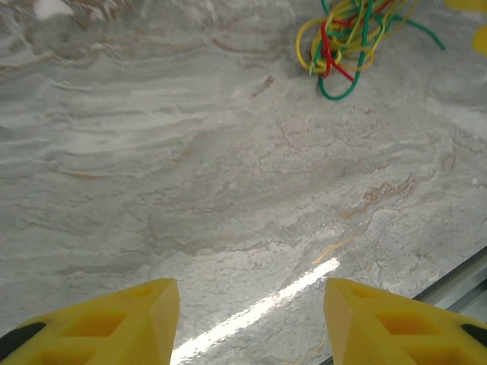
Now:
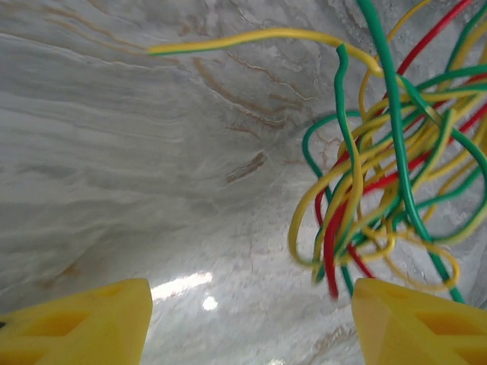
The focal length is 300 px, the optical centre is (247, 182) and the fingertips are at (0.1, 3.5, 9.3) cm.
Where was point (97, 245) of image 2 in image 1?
[193, 140]
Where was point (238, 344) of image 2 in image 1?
[295, 192]
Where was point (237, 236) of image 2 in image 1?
[271, 126]
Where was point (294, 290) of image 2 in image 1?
[328, 157]
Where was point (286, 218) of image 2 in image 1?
[303, 110]
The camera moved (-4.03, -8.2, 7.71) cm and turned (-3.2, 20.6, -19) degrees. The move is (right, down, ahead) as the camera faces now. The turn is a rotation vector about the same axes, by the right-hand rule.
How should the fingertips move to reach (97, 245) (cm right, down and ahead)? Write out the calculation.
Match in image 1: (193, 140)
Lens distortion: small
Without the rotation = (193, 140) rotated by (3.2, -20.6, 19) degrees = (93, 79)
Parallax in y = 79 − 245 = -166 px
Pixels from centre = 79 − 182 = -103 px
Depth = (focal length × move down − pixels from centre × move ahead) / parallax = (300 × (-8.2) − (-103) × 7.71) / (-166) = (-2460 − (-794.13)) / (-166) = -1665.87 / (-166) = 10.0 cm
Right of the camera = (x − centre x) × depth / focal length = (97 − 247) × 10.0 / 300 = -5.0 cm
Down from the camera = (y − centre y) × depth / focal length = (245 − 182) × 10.0 / 300 = 2.1 cm
From the fingertips = (right, down, depth) − fingertips = (-5.0, 2.1, 10.0) − (0.1, 3.5, 9.3) = (-5.1, -1.4, 0.7) cm
Would the fingertips close on that exact spot? no
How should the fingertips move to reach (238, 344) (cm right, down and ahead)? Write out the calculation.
Match in image 1: (295, 192)
Lens distortion: small
Without the rotation = (295, 192) rotated by (3.2, -20.6, 19) degrees = (185, 173)
Parallax in y = 173 − 344 = -171 px
Pixels from centre = 173 − 182 = -9 px
Depth = (focal length × move down − pixels from centre × move ahead) / parallax = (300 × (-8.2) − (-9) × 7.71) / (-171) = (-2460 − (-69.39)) / (-171) = -2390.61 / (-171) = 14.0 cm
Right of the camera = (x − centre x) × depth / focal length = (238 − 247) × 14.0 / 300 = -0.4 cm
Down from the camera = (y − centre y) × depth / focal length = (344 − 182) × 14.0 / 300 = 7.6 cm
From the fingertips = (right, down, depth) − fingertips = (-0.4, 7.6, 14.0) − (0.1, 3.5, 9.3) = (-0.5, 4.1, 4.7) cm
Would the fingertips close on that exact spot? no
